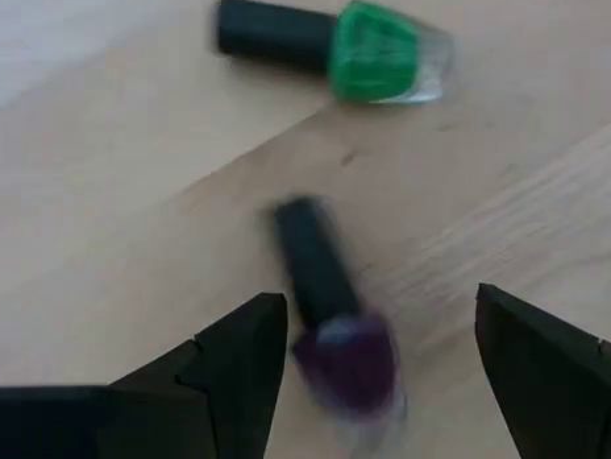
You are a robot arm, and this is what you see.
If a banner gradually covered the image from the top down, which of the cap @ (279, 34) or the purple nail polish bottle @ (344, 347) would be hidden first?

the cap

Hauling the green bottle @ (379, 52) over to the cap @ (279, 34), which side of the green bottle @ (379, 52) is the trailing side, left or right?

right

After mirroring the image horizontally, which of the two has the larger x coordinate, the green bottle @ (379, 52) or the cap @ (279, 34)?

the cap

